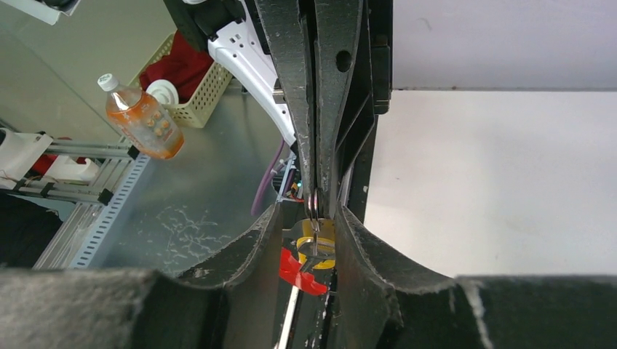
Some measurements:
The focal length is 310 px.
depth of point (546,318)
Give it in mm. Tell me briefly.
About 30 millimetres from the camera.

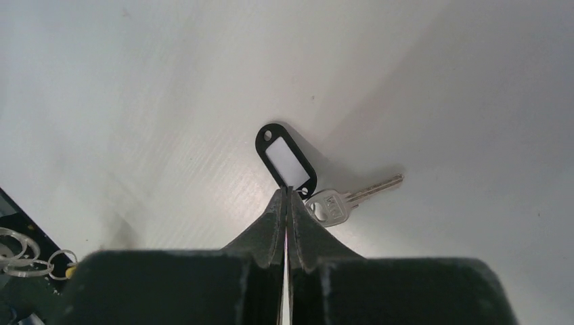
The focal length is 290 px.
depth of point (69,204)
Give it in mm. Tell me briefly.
About 238 millimetres from the camera.

